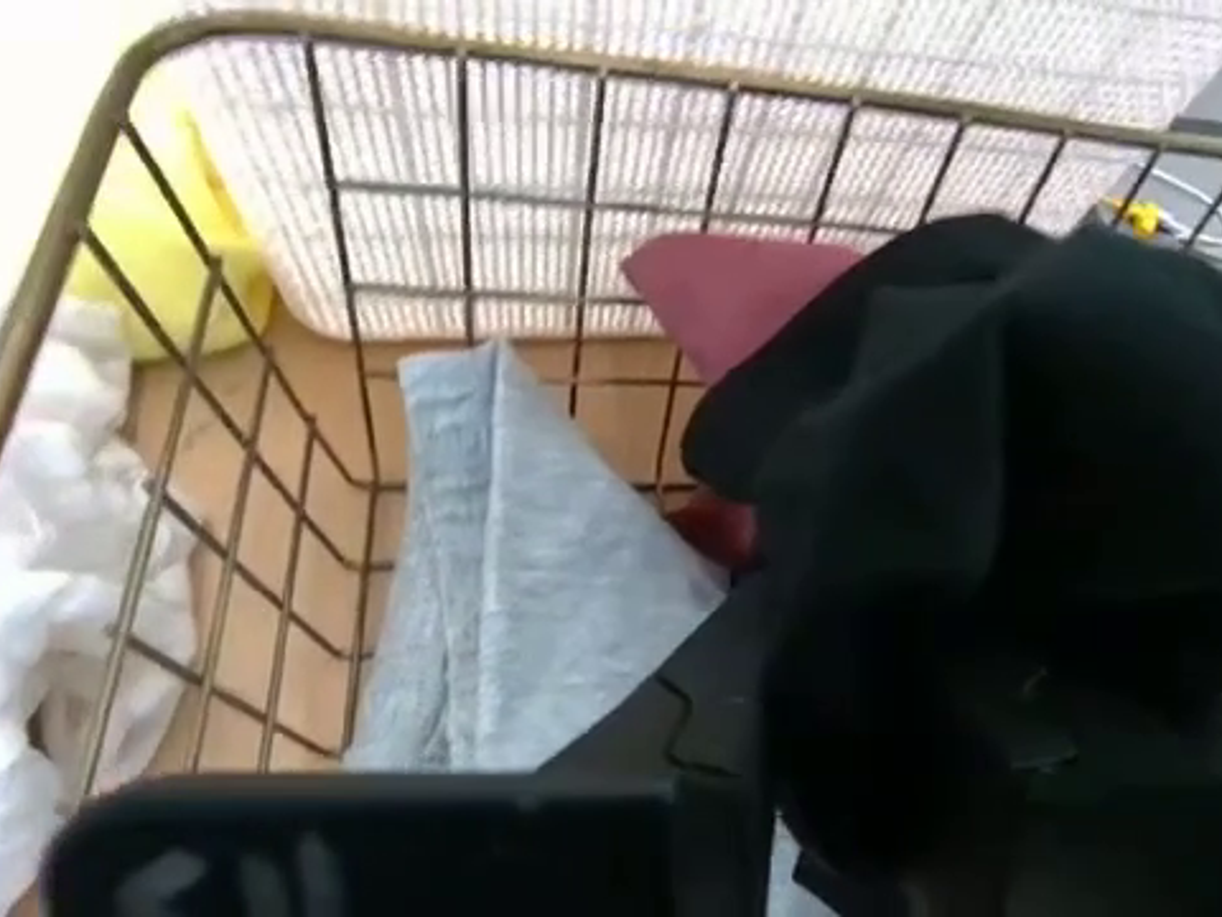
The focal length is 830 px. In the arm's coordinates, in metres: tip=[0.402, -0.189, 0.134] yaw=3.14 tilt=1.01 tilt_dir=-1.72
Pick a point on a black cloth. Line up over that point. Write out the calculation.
Black cloth: pixel (1062, 485)
Going straight down, the gripper lands at: (810, 602)
Error right in the image ~ 0.014 m
Error up in the image ~ -0.003 m
Image right, in the arm's axes = (cos(yaw), sin(yaw)) = (cos(3.14), sin(3.14)) = (-1.000, 0.002)
Image up, in the arm's axes = (-sin(yaw), cos(yaw)) = (-0.002, -1.000)
Move = error right * image right + error up * image up = 0.014 * (-1.000, 0.002) + (-0.003) * (-0.002, -1.000) = (-0.014, 0.003) m
Target = tip + move = (0.402, -0.189) + (-0.014, 0.003) = (0.388, -0.186) m
Length of the move = sqrt((-0.014)**2 + 0.003**2) = 0.014 m
Lined up already (within 0.02 m)? 0.014 < 0.02, so yes
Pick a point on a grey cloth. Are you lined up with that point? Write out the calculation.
Grey cloth: pixel (515, 599)
Going straight down, the gripper lands at: (810, 602)
Error right in the image ~ -0.041 m
Error up in the image ~ 0.031 m
Image right, in the arm's axes = (cos(yaw), sin(yaw)) = (cos(3.14), sin(3.14)) = (-1.000, 0.002)
Image up, in the arm's axes = (-sin(yaw), cos(yaw)) = (-0.002, -1.000)
Move = error right * image right + error up * image up = -0.041 * (-1.000, 0.002) + 0.031 * (-0.002, -1.000) = (0.041, -0.031) m
Target = tip + move = (0.402, -0.189) + (0.041, -0.031) = (0.443, -0.220) m
Length of the move = sqrt(0.041**2 + (-0.031)**2) = 0.051 m
Lined up (within 0.02 m)? 0.051 >= 0.02, so no
